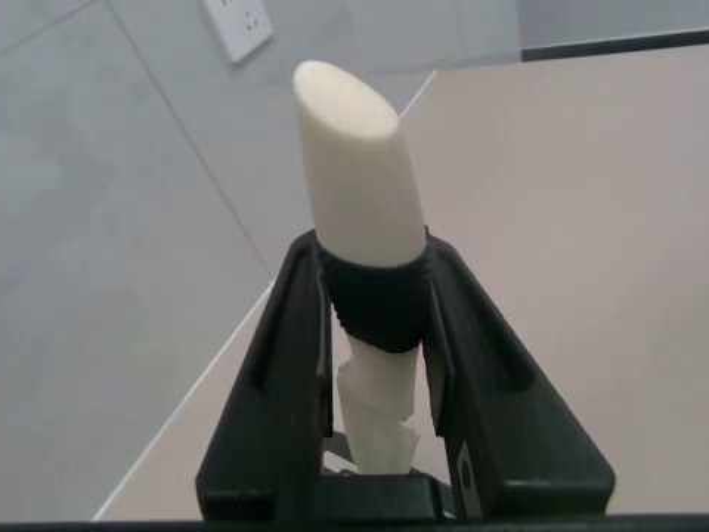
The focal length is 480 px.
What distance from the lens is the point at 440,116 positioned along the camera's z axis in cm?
90.1

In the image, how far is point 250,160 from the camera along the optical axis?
25.08 inches

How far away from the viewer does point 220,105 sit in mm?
582

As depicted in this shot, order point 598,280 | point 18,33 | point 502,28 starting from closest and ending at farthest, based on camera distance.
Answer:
point 18,33 < point 598,280 < point 502,28

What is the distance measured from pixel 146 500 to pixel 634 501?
1.509 feet

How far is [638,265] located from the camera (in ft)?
1.75

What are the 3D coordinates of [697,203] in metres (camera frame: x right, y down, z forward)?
(0.400, -0.073, 0.571)

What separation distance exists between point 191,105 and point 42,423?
1.220ft

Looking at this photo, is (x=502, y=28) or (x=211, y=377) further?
(x=502, y=28)

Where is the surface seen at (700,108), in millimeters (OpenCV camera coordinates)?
(490, -223, 695)

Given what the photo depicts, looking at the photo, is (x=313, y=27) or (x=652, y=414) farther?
(x=313, y=27)

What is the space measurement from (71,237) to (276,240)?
0.961 ft

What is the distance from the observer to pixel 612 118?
73.8cm

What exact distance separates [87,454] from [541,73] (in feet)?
3.07

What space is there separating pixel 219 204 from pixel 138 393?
247mm

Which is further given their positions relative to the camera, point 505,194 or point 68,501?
point 505,194

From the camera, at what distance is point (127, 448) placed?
54.1 cm

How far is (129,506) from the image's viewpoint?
1.639 feet

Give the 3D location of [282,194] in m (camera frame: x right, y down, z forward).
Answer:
(-0.104, -0.104, 0.698)

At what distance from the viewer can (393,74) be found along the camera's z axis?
899 mm

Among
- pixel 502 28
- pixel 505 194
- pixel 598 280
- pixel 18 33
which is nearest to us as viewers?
pixel 18 33

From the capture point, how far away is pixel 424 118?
36.00 inches

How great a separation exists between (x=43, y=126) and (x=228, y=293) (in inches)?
11.50
